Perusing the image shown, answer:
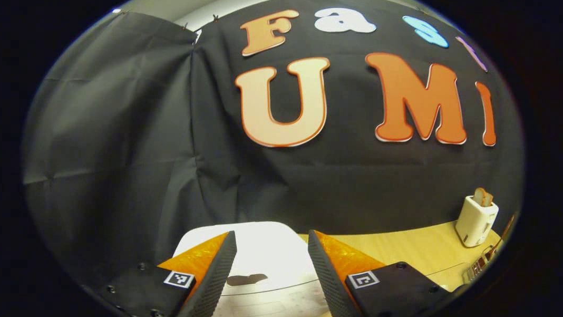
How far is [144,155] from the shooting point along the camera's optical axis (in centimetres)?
47.3

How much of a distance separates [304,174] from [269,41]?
0.557 m

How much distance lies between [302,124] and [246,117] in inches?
8.07

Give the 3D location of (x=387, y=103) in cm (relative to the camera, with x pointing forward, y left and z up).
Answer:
(35.9, -28.0, 16.6)

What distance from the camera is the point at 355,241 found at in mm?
483

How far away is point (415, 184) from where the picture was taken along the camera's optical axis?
1.284 feet

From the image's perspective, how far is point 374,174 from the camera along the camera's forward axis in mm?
431

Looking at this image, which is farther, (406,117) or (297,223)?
(297,223)

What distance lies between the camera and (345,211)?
49.2 centimetres

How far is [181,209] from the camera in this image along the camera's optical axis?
55.0 cm

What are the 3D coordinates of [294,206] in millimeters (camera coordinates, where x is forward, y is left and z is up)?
(542, -45, -182)

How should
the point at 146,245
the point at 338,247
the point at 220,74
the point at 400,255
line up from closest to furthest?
the point at 338,247
the point at 400,255
the point at 146,245
the point at 220,74

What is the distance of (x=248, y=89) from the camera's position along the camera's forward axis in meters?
0.532

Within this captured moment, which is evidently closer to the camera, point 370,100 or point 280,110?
point 370,100

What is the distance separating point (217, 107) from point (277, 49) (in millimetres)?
372

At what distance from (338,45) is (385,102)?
24.6 centimetres

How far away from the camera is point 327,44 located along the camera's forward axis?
1.306 ft
